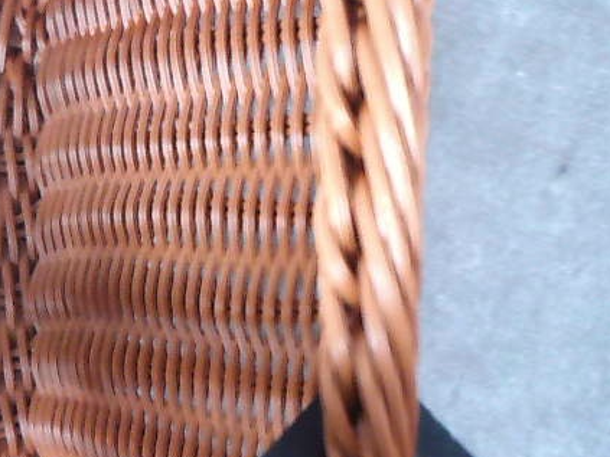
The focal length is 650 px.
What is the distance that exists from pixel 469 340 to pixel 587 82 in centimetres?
10.0

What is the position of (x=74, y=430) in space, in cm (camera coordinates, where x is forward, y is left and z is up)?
(23.2, 7.9, -7.0)

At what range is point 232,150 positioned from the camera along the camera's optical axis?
0.655 ft

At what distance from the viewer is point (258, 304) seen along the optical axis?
18.7 cm

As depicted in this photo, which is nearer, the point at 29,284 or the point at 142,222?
the point at 142,222

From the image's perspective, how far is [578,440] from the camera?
21.4cm

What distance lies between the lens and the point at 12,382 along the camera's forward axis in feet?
0.819

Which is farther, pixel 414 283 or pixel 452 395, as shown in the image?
pixel 452 395

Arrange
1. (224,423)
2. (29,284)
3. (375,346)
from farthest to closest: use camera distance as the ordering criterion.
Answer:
(29,284) → (224,423) → (375,346)

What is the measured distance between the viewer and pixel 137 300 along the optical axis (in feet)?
0.707

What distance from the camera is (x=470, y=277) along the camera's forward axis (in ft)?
0.762

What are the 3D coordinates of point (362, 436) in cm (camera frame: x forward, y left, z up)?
(9.0, -0.8, -2.9)

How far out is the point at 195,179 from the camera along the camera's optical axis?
207 mm

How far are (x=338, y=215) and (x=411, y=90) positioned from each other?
0.020 metres

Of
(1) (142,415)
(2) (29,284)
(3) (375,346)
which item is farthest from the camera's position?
(2) (29,284)

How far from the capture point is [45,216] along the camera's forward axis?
0.823 ft

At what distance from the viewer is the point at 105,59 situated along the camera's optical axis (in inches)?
9.26

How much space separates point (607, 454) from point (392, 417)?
15.9cm

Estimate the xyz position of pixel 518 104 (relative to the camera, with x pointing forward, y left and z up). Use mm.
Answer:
(230, -76, 45)

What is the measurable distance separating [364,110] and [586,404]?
0.168 m

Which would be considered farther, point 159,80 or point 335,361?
point 159,80

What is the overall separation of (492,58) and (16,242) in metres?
0.188

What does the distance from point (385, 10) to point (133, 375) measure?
161 millimetres
